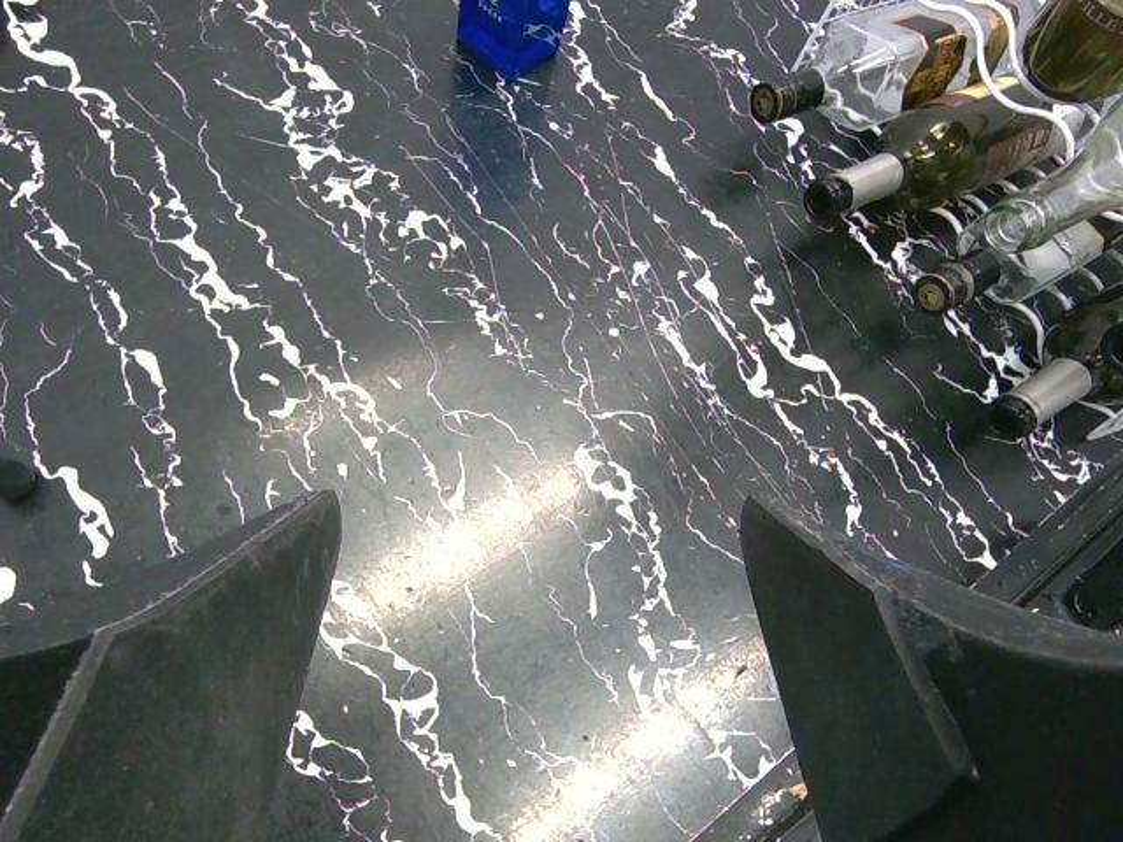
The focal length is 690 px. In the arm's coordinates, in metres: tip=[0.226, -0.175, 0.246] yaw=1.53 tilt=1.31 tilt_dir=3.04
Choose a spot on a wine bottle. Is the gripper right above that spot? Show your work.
Wine bottle: at (1085, 188)
Where the gripper would land: (450, 641)
Offset right in the picture ≈ 0.329 m
Offset up in the picture ≈ 0.237 m
Picture right, in the arm's axes = (cos(yaw), sin(yaw)) = (cos(1.53), sin(1.53)) = (0.041, 0.999)
Picture up, in the arm's axes = (-sin(yaw), cos(yaw)) = (-0.999, 0.041)
Move = offset right * picture right + offset up * picture up = 0.329 * (0.041, 0.999) + 0.237 * (-0.999, 0.041) = (-0.223, 0.338) m
New position = tip + move = (0.226, -0.175) + (-0.223, 0.338) = (0.003, 0.163) m
Length of the move = sqrt((-0.223)^2 + 0.338^2) = 0.405 m
Lined up (within 0.02 m)? 0.405 >= 0.02, so no
